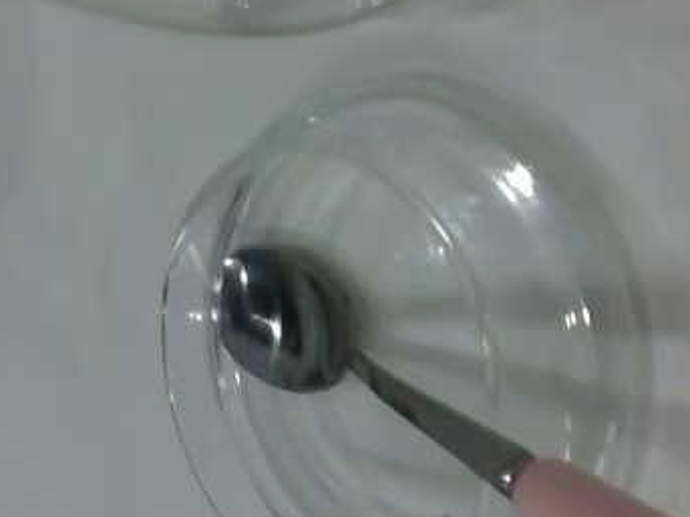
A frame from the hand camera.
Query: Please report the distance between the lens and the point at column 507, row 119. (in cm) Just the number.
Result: 19.1
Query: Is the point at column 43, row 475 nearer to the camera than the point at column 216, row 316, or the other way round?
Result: point at column 216, row 316
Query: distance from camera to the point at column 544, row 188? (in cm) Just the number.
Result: 18.9
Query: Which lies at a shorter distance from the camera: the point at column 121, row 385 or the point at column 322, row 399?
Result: point at column 322, row 399
